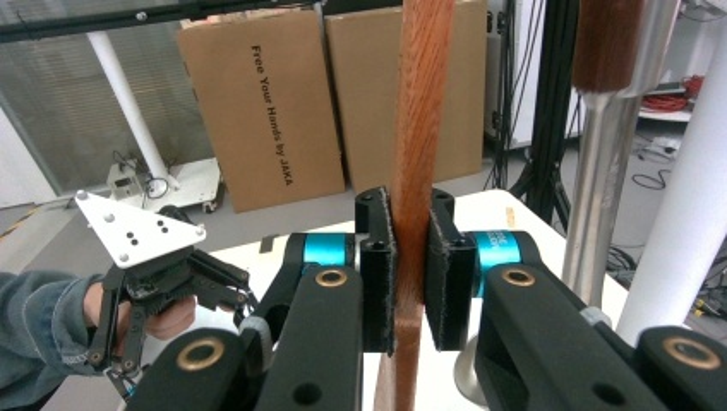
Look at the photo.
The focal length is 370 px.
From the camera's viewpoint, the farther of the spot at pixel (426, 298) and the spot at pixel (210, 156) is the spot at pixel (210, 156).
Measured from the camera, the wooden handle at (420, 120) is 8.0 cm away.
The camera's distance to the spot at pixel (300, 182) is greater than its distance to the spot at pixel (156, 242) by 178.7 cm.
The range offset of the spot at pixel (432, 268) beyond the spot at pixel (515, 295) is 2.4 cm.
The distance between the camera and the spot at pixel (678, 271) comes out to 12.7 cm.
